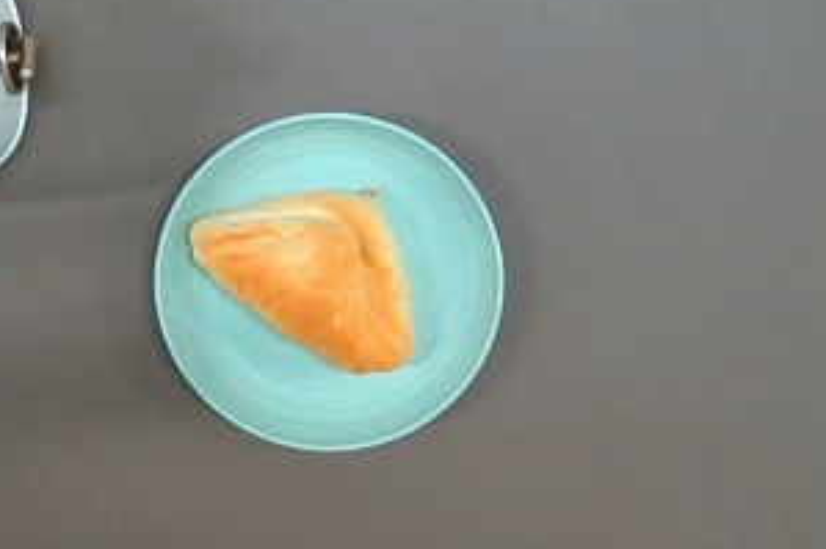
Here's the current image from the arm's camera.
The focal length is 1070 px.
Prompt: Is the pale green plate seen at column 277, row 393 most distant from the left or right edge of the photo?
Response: right

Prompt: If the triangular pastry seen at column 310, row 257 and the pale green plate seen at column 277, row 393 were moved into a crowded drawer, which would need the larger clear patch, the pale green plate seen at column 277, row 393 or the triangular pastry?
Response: the pale green plate

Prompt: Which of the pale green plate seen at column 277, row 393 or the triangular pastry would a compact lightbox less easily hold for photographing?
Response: the pale green plate

